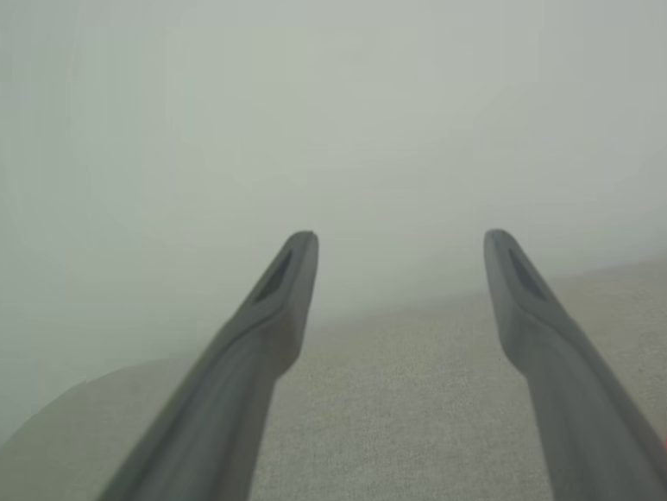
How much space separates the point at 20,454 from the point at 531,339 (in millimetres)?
471

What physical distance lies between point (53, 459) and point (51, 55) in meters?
0.41

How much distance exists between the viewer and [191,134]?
53.6cm

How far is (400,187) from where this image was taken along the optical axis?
0.55m

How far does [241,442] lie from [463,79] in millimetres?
506

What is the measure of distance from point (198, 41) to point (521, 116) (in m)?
0.39

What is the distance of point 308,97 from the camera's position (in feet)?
1.66

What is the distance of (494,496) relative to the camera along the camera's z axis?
0.24 meters

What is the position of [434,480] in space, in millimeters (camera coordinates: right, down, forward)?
(61, 139, 259)

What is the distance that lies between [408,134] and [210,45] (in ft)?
0.81

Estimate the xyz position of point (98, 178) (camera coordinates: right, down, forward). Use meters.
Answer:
(-0.284, -0.090, 0.567)

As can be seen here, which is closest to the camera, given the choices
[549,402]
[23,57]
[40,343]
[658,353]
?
[549,402]

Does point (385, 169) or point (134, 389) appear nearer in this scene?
point (134, 389)

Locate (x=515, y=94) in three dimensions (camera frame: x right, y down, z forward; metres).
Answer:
(0.224, -0.195, 0.486)

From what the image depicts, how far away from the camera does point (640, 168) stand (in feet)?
1.68

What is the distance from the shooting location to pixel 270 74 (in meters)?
0.50

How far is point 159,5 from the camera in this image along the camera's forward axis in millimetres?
478

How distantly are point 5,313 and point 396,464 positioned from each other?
61.7 centimetres

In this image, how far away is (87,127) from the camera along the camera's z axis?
54.0cm

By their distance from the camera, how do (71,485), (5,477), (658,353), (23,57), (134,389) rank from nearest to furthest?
(658,353), (71,485), (5,477), (134,389), (23,57)

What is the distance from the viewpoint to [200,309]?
2.103 feet

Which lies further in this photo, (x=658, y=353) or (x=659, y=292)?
(x=659, y=292)
